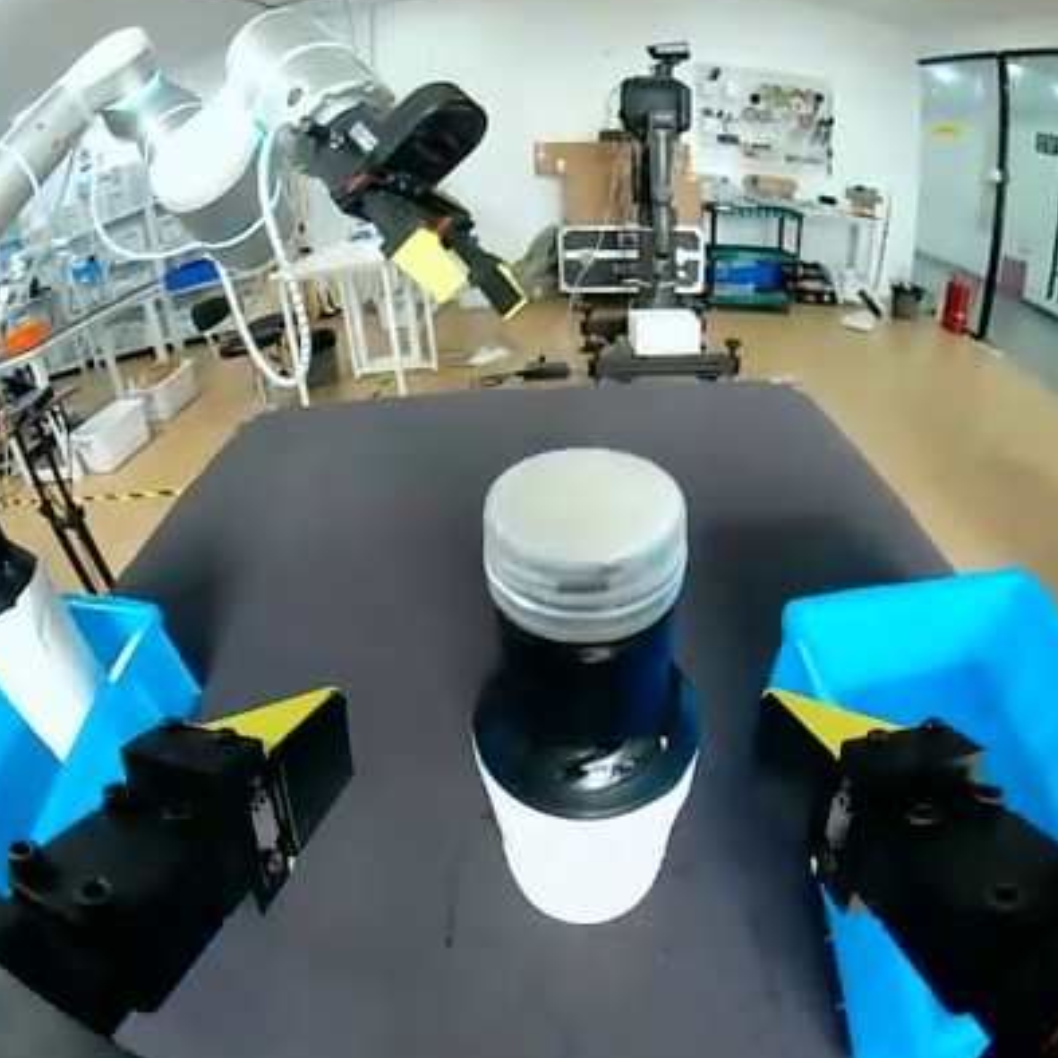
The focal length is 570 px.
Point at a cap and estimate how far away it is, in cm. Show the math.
Position in the image: (584, 519)
Edges: (484, 546), (686, 546)
Apparent size = 686 - 484 = 202 px
True size ≈ 3.8 cm
Depth = focal length × true size / apparent size = 570 × 3.8 / 202 = 10.7 cm
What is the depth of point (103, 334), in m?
2.66
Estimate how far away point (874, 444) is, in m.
2.10
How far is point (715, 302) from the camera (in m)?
3.64
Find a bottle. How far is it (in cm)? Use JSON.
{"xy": [589, 712], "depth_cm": 11.7}
